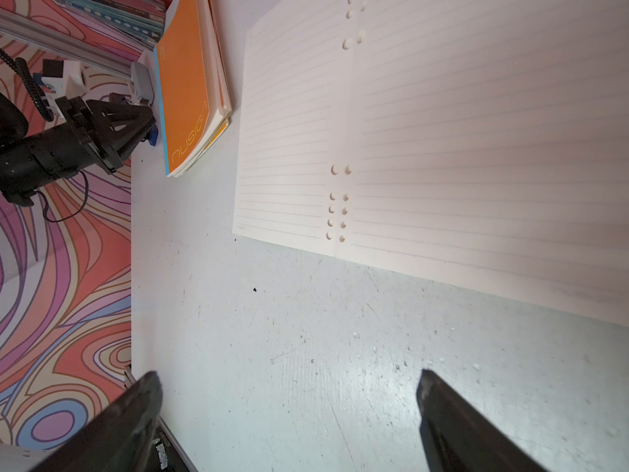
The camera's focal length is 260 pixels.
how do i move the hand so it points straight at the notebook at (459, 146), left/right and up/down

Right: 92 mm, up: 64 mm

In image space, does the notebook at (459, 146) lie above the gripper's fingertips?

Yes

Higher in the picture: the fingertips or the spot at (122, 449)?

The fingertips

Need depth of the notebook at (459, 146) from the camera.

146 mm

